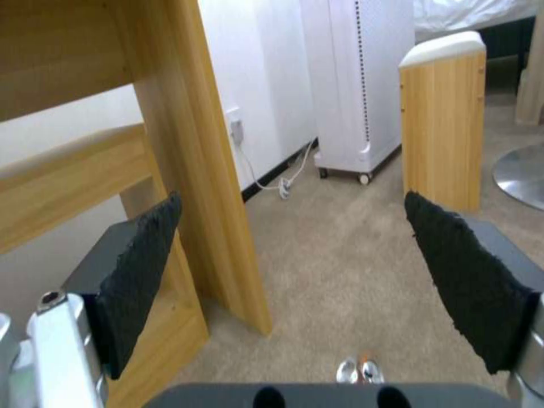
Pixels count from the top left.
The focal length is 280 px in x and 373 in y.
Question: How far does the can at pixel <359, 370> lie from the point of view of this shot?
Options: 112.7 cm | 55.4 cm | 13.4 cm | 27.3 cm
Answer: 55.4 cm

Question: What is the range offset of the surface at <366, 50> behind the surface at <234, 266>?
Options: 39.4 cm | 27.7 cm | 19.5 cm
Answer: 39.4 cm

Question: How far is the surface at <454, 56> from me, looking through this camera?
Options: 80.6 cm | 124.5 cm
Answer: 80.6 cm

